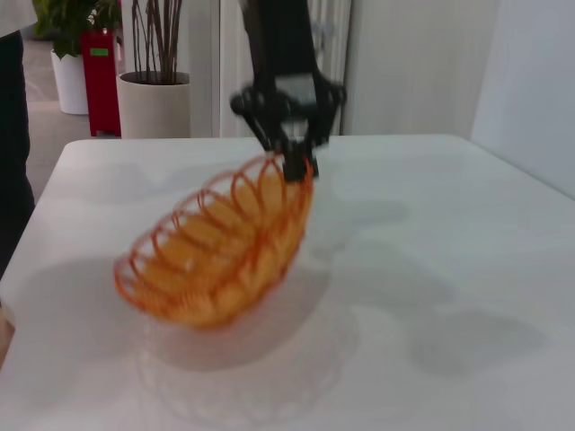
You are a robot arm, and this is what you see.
- the surface at (540,219) depth estimate: 59 cm
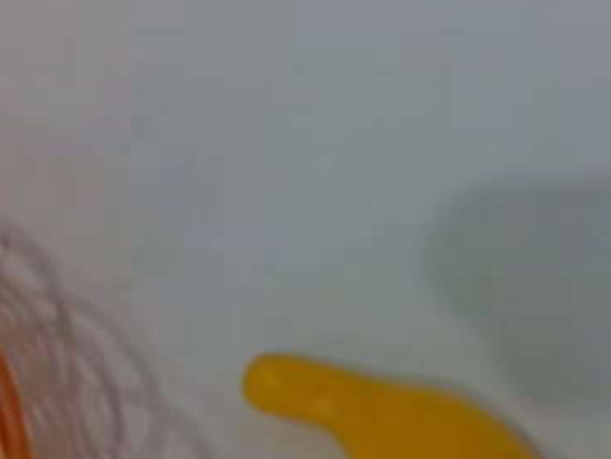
- the surface at (215,240) depth estimate: 25 cm
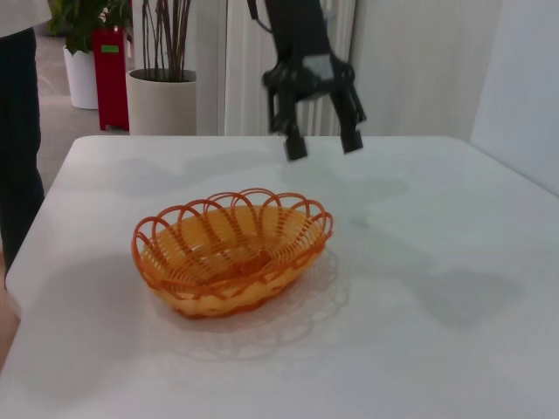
- the surface at (86,150) depth estimate: 71 cm
